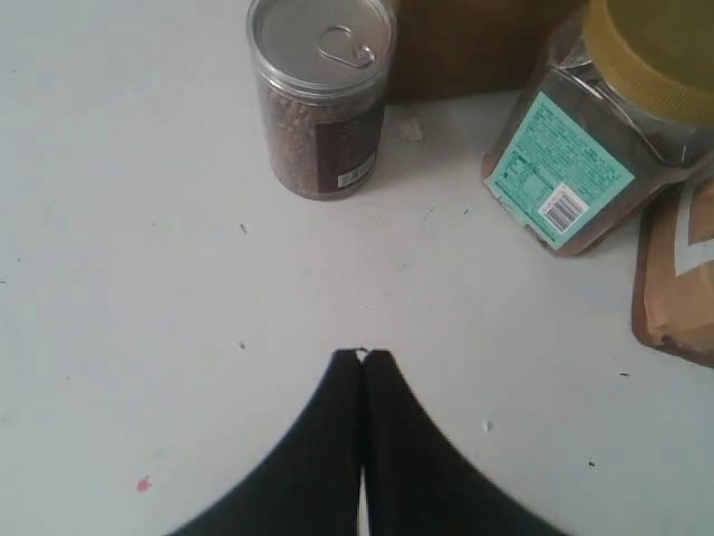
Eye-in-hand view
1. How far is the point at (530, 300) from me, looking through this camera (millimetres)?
About 330 millimetres from the camera.
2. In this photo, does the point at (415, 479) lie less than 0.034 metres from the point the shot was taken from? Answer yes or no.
No.
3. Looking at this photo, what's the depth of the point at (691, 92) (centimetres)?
About 21.3 centimetres.
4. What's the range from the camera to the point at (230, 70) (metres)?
Depth: 0.390 metres.
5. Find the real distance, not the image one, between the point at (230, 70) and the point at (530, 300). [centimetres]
About 25.6 centimetres apart.
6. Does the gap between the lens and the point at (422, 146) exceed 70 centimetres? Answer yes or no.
No.
